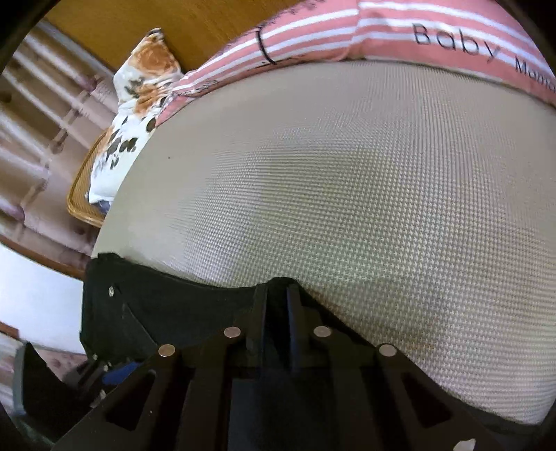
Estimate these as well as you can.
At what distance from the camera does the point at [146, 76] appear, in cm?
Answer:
43 cm
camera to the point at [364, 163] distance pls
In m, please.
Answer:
0.13 m
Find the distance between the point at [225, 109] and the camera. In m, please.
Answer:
0.26 m
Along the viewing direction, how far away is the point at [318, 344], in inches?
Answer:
3 in
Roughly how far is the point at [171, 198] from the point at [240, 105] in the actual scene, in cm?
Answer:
15 cm
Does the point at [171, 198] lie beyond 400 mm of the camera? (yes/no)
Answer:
no
